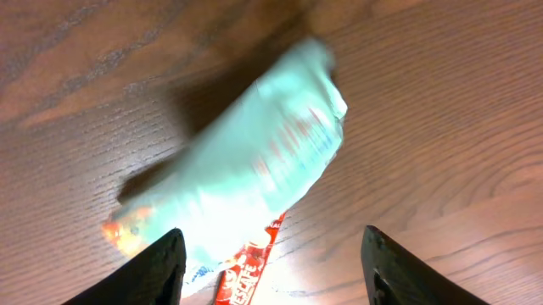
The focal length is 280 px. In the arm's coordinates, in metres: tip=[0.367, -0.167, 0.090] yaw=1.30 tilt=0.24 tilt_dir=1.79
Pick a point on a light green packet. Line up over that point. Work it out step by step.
Light green packet: at (253, 163)
Where the gripper would land: (244, 175)
Error right in the image ~ 0.005 m
Error up in the image ~ 0.007 m
Image right, in the arm's axes = (cos(yaw), sin(yaw)) = (cos(1.30), sin(1.30)) = (0.267, 0.964)
Image up, in the arm's axes = (-sin(yaw), cos(yaw)) = (-0.964, 0.267)
Move = error right * image right + error up * image up = 0.005 * (0.267, 0.964) + 0.007 * (-0.964, 0.267) = (-0.005, 0.007) m
Goal = tip + move = (0.367, -0.167) + (-0.005, 0.007) = (0.362, -0.160) m
Distance to move = sqrt((-0.005)**2 + 0.007**2) = 0.009 m
Lined up already (within 0.02 m)? 0.009 < 0.02, so yes
